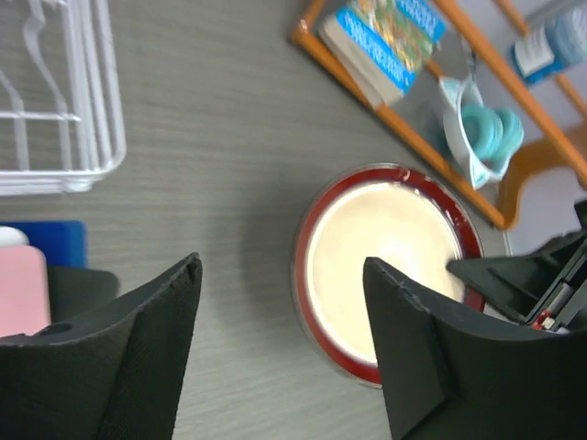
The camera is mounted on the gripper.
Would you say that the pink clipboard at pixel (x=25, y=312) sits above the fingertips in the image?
No.
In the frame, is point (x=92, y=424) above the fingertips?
No.
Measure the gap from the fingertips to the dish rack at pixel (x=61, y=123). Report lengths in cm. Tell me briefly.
Roughly 27.9 cm.
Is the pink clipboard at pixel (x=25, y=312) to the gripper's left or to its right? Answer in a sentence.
It's left for the pink clipboard.
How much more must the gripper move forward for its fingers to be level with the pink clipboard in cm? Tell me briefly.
3.4 cm forward.
